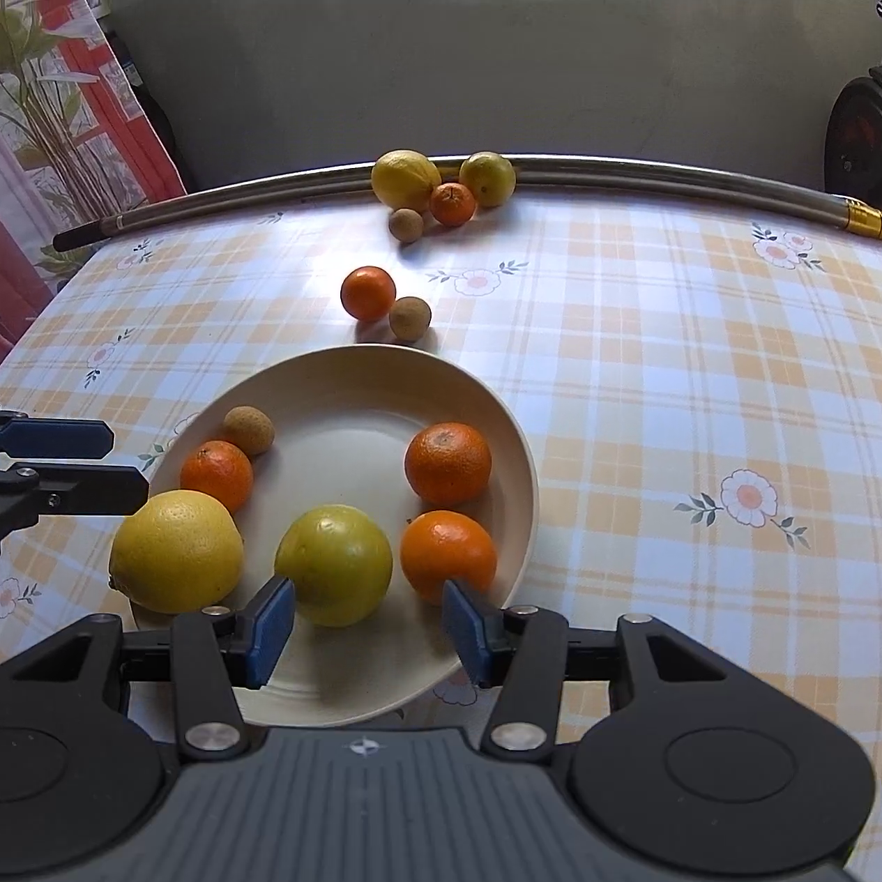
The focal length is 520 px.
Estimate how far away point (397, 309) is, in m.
0.30
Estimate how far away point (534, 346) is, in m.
0.28
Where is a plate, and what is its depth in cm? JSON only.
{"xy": [346, 409], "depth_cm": 28.4}
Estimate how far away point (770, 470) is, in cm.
19.6
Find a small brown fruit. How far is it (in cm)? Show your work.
Position in the image: (246, 424)
Endpoints: (227, 413), (270, 445)
Size in the image = √((270 - 227)² + (445 - 413)²) = 54 px
True size ≈ 2.9 cm
Depth = focal length × true size / size in the image = 520 × 2.9 / 54 = 27.9 cm
